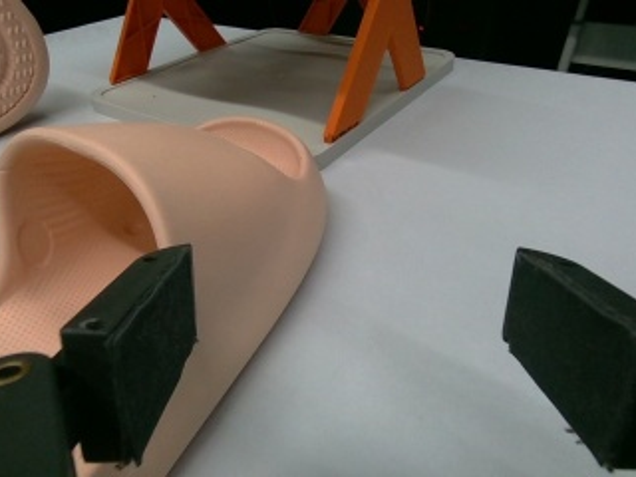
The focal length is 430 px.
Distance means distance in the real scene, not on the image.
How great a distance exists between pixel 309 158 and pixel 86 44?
0.491 metres

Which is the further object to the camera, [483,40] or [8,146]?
[483,40]

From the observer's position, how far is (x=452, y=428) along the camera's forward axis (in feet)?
0.466

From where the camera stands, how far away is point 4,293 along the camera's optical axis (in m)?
0.158

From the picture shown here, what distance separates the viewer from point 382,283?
0.643ft

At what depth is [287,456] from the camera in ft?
0.448

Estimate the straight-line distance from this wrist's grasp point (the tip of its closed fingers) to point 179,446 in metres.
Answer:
0.066

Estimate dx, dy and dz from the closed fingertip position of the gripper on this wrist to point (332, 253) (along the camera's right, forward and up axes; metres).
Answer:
(0.001, 0.101, -0.001)

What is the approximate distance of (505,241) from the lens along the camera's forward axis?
0.707 ft

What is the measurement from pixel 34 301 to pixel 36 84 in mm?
248

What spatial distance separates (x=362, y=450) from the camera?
13.7 cm

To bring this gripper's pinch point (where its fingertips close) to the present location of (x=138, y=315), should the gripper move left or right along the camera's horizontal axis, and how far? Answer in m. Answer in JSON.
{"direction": "left", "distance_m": 0.035}

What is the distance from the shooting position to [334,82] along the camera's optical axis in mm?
375

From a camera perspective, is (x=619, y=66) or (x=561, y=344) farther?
(x=619, y=66)

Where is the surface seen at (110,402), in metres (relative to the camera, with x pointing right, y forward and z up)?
(-0.031, 0.063, -0.024)

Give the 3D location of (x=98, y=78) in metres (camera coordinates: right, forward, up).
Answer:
(-0.226, 0.437, 0.165)

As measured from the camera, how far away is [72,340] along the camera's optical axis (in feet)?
0.202

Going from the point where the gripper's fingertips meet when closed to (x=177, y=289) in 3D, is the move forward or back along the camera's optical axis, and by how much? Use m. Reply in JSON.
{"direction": "back", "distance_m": 0.027}

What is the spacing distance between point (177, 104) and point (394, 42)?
17.6 cm

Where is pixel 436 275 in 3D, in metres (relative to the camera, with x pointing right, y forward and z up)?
(0.054, 0.199, -0.017)

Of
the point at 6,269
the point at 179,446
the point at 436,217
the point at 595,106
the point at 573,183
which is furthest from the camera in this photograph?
the point at 595,106

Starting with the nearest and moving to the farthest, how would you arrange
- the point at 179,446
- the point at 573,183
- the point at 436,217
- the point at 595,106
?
the point at 179,446
the point at 436,217
the point at 573,183
the point at 595,106

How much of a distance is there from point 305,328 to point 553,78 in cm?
35.7

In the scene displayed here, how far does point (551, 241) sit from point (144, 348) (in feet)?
0.668

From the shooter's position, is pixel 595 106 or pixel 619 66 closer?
pixel 595 106

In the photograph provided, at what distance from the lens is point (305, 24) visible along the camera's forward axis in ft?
1.623

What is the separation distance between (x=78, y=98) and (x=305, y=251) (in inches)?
12.98
